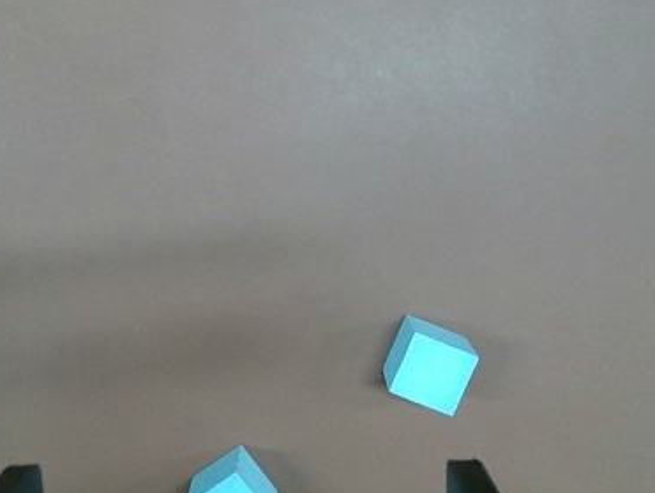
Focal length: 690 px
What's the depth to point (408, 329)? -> 62.6 centimeters.
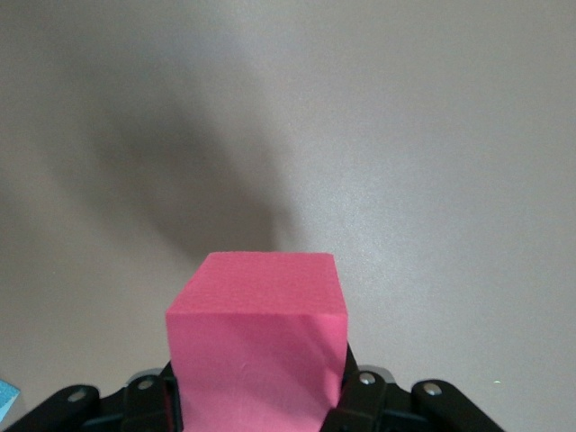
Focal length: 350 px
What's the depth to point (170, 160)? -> 24.0 centimeters.
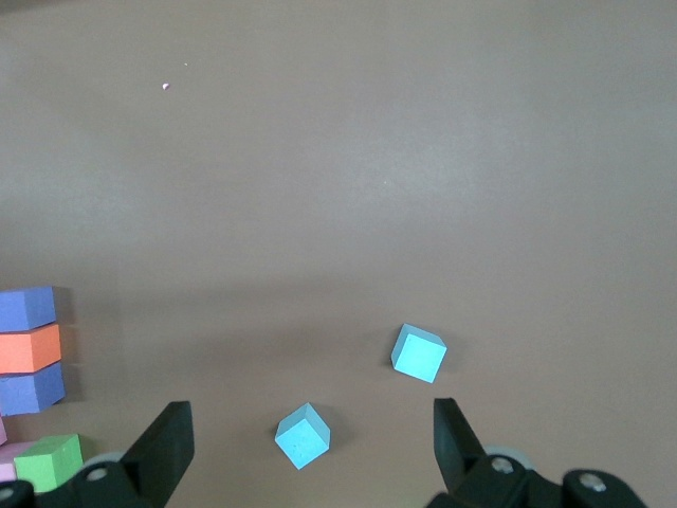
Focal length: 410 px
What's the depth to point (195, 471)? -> 68.5 centimeters.
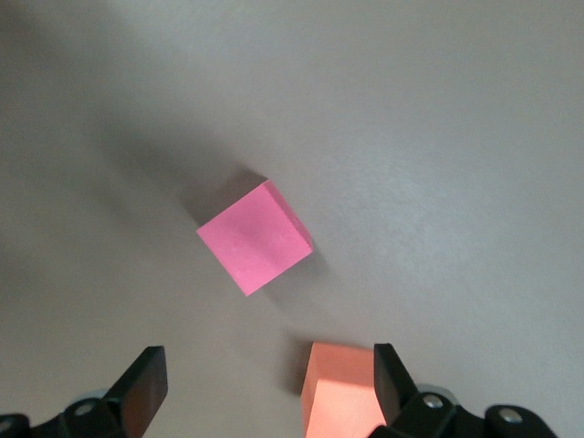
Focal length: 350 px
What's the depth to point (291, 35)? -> 28.1 centimeters.
